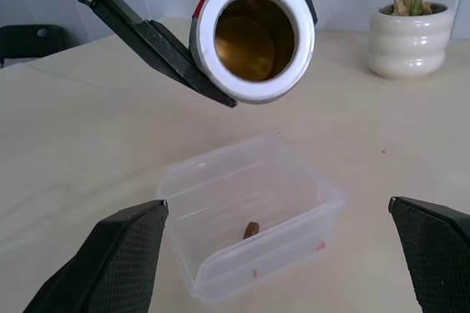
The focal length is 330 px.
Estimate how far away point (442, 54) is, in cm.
42.0
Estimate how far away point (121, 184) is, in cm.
31.0
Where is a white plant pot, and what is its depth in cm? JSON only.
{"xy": [408, 39], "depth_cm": 39.6}
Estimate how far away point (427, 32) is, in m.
0.390
